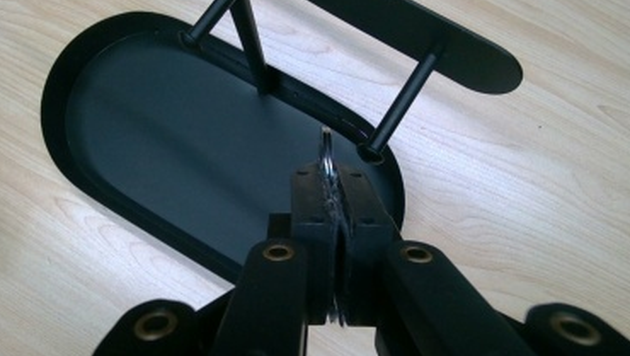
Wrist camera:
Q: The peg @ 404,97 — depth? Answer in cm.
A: About 11.2 centimeters.
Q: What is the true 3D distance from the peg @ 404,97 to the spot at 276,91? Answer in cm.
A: Close to 21.0 centimeters.
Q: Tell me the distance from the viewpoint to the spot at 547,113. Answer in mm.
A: It's 314 millimeters away.
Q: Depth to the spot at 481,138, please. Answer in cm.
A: The depth is 31.0 centimeters.
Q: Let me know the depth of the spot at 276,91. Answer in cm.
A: 30.8 centimeters from the camera.
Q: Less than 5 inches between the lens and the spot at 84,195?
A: nope
